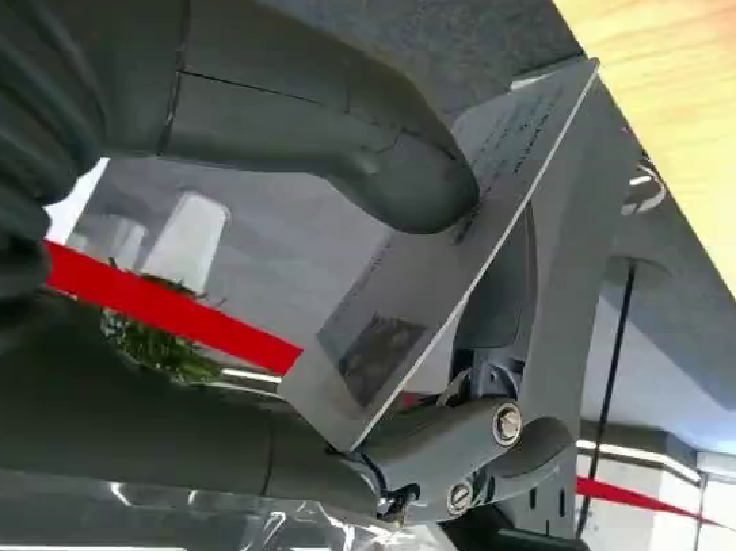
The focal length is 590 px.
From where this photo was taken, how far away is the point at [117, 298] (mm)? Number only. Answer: 745
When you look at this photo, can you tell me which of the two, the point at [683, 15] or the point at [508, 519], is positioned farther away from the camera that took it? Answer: point at [508, 519]
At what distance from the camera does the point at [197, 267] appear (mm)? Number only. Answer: 2889
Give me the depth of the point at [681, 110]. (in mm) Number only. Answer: 271
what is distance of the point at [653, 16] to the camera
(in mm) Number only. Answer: 230
